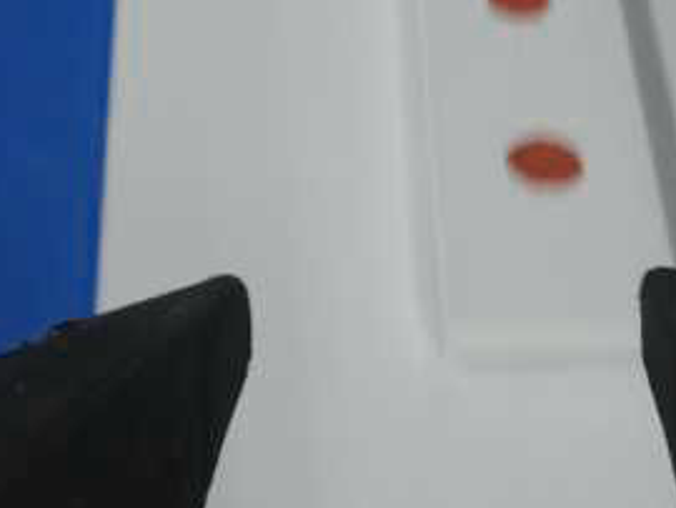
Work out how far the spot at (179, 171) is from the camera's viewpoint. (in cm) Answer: 41.8
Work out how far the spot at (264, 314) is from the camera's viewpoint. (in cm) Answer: 39.0
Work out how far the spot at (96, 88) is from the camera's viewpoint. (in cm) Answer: 43.8
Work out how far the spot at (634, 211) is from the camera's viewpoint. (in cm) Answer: 39.1
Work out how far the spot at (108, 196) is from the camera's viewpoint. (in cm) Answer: 41.2
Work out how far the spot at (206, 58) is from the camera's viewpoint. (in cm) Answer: 44.2
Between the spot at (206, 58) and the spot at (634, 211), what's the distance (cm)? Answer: 12.6
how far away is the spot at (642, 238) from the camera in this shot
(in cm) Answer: 38.6
